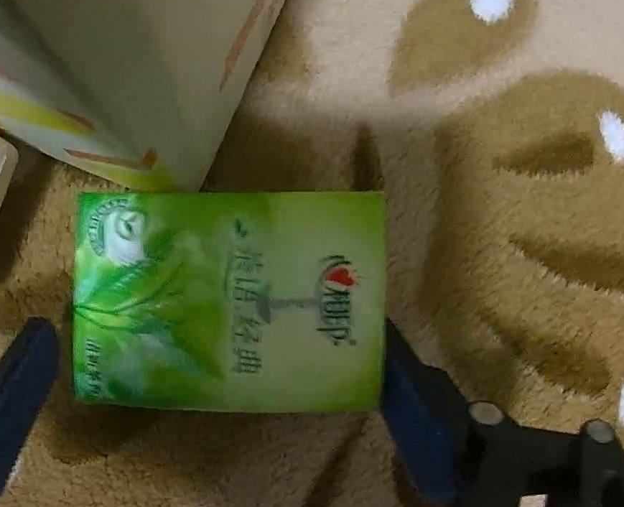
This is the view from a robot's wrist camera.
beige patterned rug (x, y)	(536, 195)
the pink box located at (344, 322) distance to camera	Can't see any pink box
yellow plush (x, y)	Not visible
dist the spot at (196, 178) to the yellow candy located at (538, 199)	Not found
